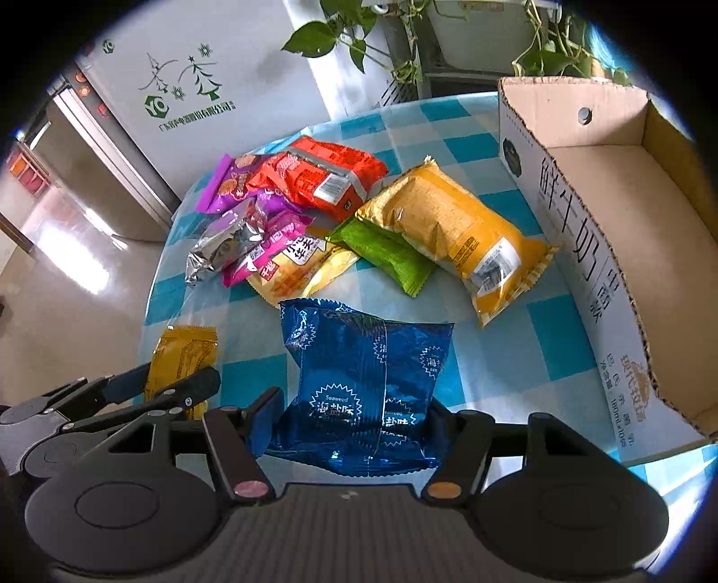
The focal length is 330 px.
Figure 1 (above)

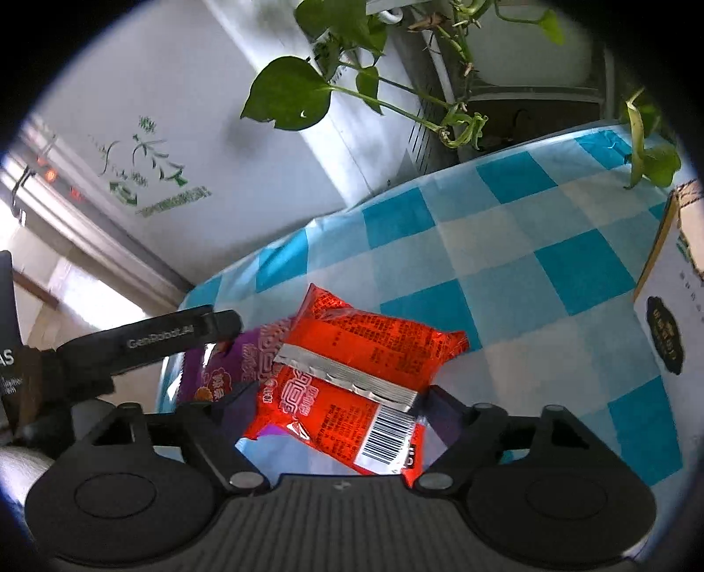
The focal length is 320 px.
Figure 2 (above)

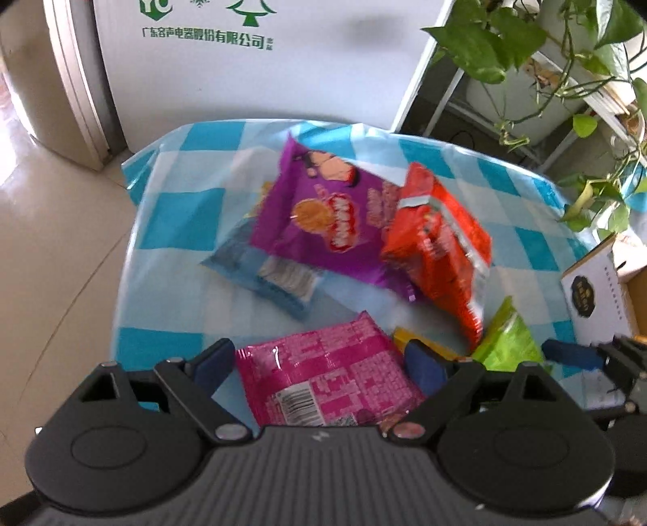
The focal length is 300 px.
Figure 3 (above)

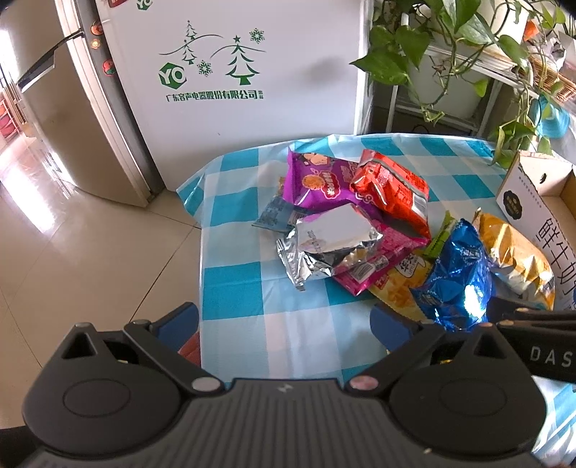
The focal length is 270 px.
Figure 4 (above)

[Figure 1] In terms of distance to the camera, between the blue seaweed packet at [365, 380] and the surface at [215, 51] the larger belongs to the surface at [215, 51].
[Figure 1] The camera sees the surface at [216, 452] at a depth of 6.7 cm.
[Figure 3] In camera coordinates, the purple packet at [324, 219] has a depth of 16.2 cm.
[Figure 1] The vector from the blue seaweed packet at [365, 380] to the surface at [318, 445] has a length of 3.0 cm.
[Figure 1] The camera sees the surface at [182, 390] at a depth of 16.1 cm.
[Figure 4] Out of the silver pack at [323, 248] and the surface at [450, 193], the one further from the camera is the surface at [450, 193].
